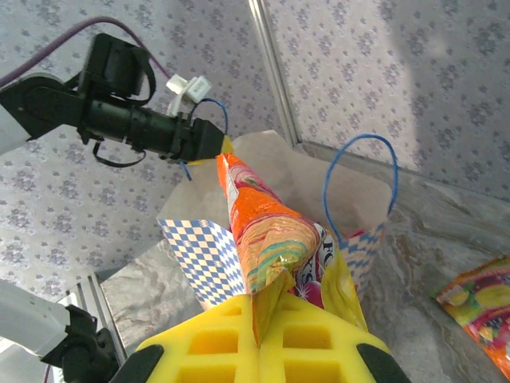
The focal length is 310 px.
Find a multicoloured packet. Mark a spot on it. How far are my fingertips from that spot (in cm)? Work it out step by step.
Where the fingertips would meet: pixel (259, 309), depth ≈ 9.3 cm
Multicoloured packet: pixel (276, 239), depth ≈ 9.2 cm
Ahead = object depth - fingertip depth = 9.2 - 9.3 = -0.1 cm
Right of the fingertips ≈ 0.5 cm
Down from the fingertips ≈ -2.1 cm
Total distance = √(ahead² + right² + down²) = √((-0.1)² + 0.5² + (-2.1)²) = 2.2 cm
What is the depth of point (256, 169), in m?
0.558
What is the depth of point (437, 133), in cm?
64.9
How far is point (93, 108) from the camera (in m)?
0.381
